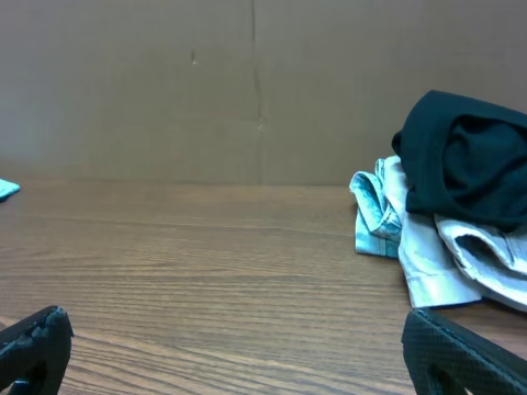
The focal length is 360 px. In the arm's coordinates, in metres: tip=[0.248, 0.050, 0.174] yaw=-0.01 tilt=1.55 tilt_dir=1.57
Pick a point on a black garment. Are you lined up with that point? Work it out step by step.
Black garment: pixel (486, 157)
Spot straight below the gripper: below the picture
Error right in the picture ~ 0.227 m
Error up in the picture ~ 0.244 m
Picture right, in the arm's axes = (cos(yaw), sin(yaw)) = (cos(-0.01), sin(-0.01)) = (1.000, -0.010)
Picture up, in the arm's axes = (-sin(yaw), cos(yaw)) = (0.010, 1.000)
Move = error right * picture right + error up * picture up = 0.227 * (1.000, -0.010) + 0.244 * (0.010, 1.000) = (0.229, 0.242) m
Target = tip + move = (0.248, 0.050) + (0.229, 0.242) = (0.477, 0.292) m
Length of the move = sqrt(0.229**2 + 0.242**2) = 0.333 m
Lined up (within 0.02 m)? 0.333 >= 0.02, so no
